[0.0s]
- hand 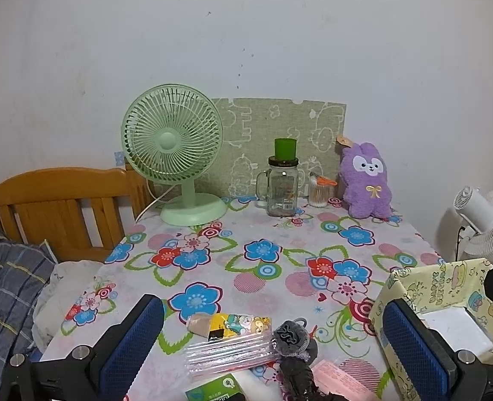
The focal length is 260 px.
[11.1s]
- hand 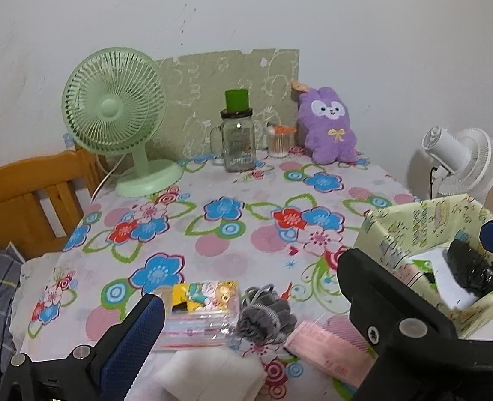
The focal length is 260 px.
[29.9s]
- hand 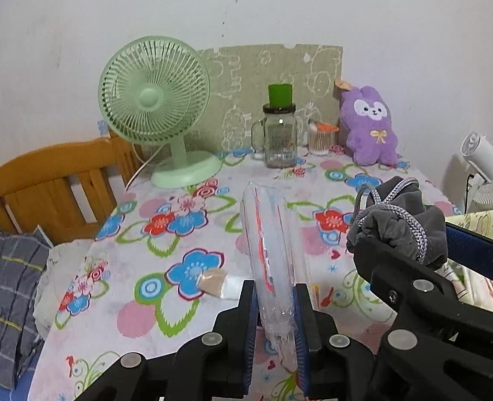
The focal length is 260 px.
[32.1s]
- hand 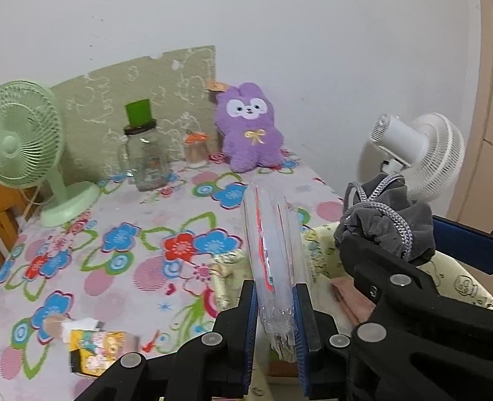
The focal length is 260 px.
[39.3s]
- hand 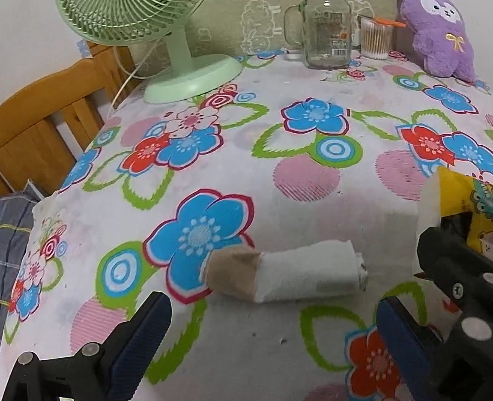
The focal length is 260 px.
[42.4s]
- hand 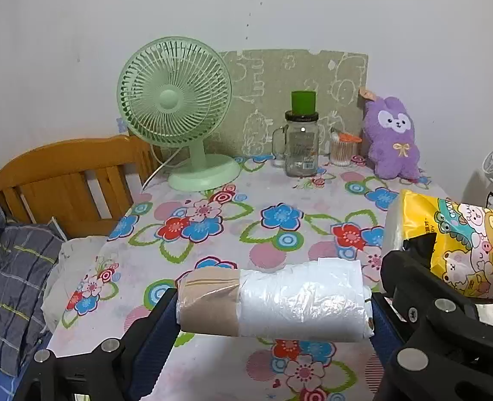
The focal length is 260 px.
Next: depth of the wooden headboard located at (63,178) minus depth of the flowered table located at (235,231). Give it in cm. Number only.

31.2

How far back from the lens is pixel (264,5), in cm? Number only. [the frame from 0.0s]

58.1

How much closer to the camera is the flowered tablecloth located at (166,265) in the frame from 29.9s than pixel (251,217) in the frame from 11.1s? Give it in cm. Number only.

8.2

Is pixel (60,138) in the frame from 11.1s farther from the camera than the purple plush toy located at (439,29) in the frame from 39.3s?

yes

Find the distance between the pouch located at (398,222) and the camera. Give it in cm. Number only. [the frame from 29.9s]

10.7

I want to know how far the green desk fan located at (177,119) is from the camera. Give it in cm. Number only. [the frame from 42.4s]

44.9

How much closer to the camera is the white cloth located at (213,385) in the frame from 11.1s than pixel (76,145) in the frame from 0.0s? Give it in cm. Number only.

53.9

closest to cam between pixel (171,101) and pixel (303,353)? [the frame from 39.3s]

pixel (303,353)

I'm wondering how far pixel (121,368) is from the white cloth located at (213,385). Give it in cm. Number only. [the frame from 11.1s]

16.0

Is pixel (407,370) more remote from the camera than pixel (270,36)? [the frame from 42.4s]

no

